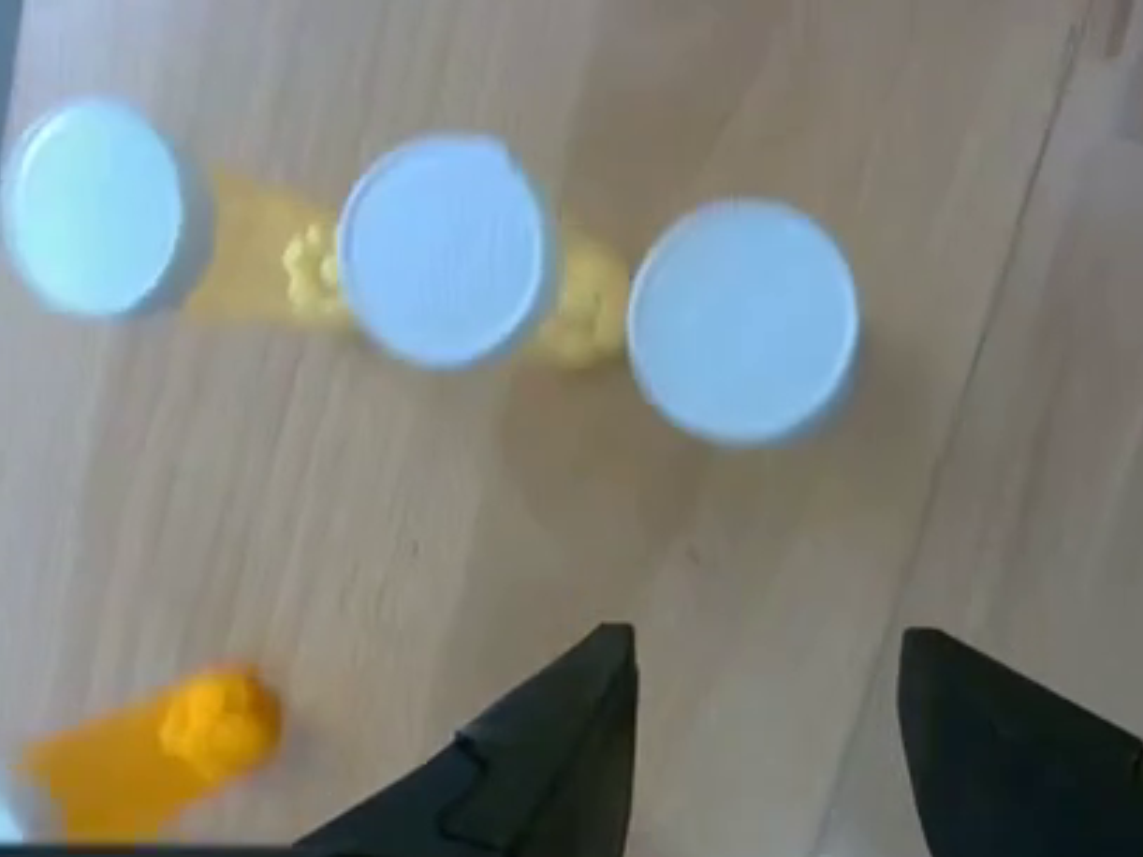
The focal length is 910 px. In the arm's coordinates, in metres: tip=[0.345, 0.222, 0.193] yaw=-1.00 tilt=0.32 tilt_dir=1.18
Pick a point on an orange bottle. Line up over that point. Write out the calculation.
Orange bottle: pixel (108, 760)
Where the gripper would land: (818, 592)
Offset right in the image ≈ -0.116 m
Offset up in the image ≈ -0.025 m
Image right, in the arm's axes = (cos(yaw), sin(yaw)) = (cos(-1.00), sin(-1.00)) = (0.540, -0.841)
Image up, in the arm's axes = (-sin(yaw), cos(yaw)) = (0.841, 0.540)
Move = offset right × image right + offset up × image up = -0.116 × (0.540, -0.841) + (-0.025) × (0.841, 0.540) = (-0.084, 0.084) m
New position = tip + move = (0.345, 0.222) + (-0.084, 0.084) = (0.261, 0.306) m
Distance to move = √((-0.084)² + 0.084²) = 0.119 m
Lined up before moving (within 0.02 m)? 0.119 ≥ 0.02, so no
